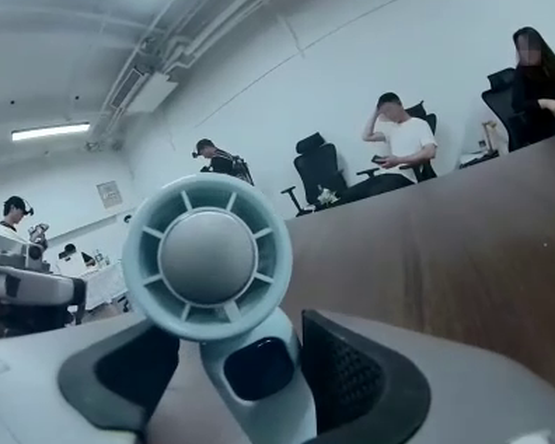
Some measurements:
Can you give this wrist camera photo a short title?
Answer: Gripping a handheld fan in a workshop
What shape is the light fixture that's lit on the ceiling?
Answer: It is a long, narrow strip.
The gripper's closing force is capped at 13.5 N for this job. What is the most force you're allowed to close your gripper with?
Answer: 13.5 N
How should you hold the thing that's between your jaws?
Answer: Grip it gently but firmly by its handle, keeping the jaws clear of the vents at its head.
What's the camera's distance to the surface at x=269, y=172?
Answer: 276 centimeters.
